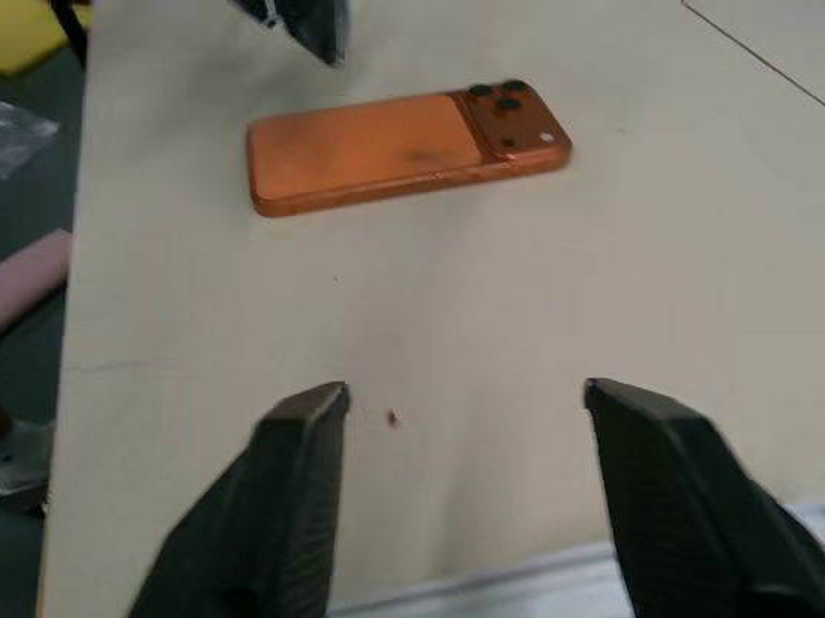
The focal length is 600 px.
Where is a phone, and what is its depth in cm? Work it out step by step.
Position in the image: (396, 143)
Edge pixels: (250, 171), (556, 120)
Span in the image = sqrt((556 - 250)^2 + (171 - 120)^2) = 310 px
Real span: about 17.1 cm
Distance = focal length * real span / span in the image = 600 * 17.1 / 310 = 33.1 cm
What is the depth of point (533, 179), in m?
0.323
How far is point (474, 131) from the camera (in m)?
0.328
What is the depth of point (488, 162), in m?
0.312
